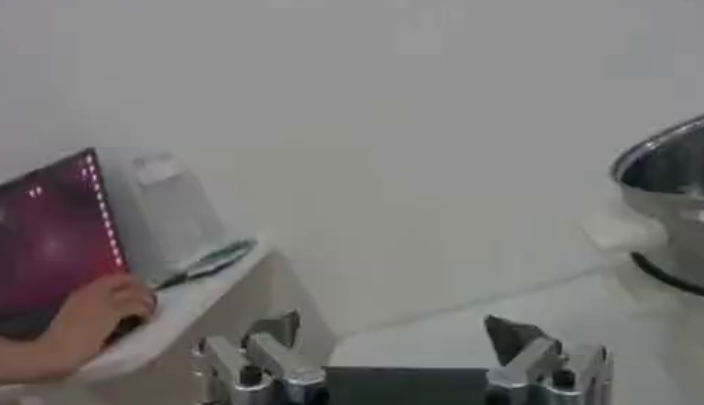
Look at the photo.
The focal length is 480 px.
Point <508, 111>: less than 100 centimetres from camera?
yes

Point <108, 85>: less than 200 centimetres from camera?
yes

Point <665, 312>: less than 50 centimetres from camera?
yes

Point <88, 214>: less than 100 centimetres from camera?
yes

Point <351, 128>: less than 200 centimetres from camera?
yes

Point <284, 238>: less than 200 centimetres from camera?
yes

